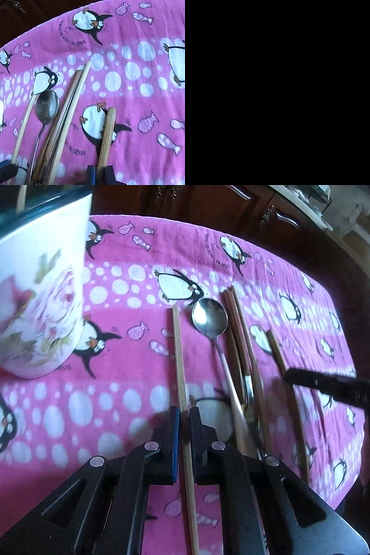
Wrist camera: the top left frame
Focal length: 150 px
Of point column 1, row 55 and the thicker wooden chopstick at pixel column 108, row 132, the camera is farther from point column 1, row 55.
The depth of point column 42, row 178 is 13.3 centimeters.
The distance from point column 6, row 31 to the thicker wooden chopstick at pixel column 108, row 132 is 91.8 centimeters.
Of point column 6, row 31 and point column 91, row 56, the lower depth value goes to point column 91, row 56.
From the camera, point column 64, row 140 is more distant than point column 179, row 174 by 5.8 centimeters.
